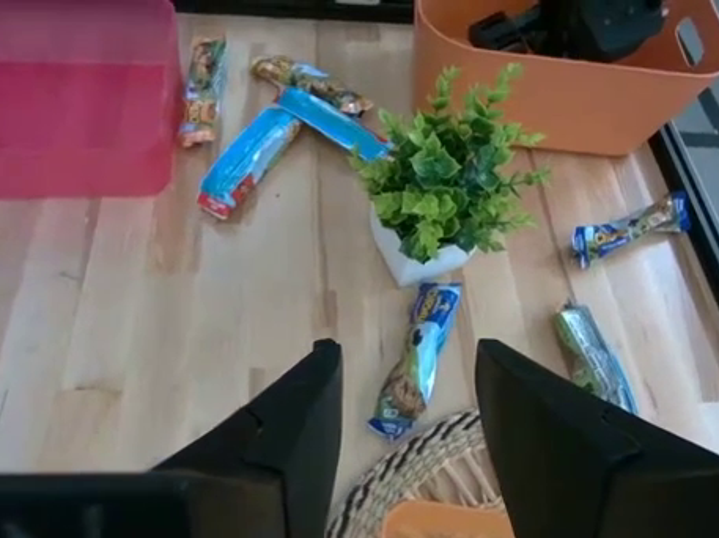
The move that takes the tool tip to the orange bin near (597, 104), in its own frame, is 187 millimetres to the right, 41 millimetres up and 378 millimetres forward.
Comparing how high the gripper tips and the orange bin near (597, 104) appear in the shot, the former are lower.
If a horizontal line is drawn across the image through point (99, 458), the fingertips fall above it.
